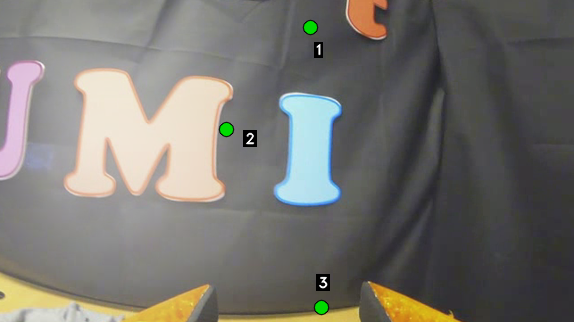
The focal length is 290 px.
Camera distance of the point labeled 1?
Around 77.0 centimeters.
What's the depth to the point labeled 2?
Around 66.6 centimeters.
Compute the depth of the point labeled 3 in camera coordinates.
I'd say 69.2 centimeters.
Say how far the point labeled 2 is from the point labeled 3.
That's roughly 59.6 centimeters.
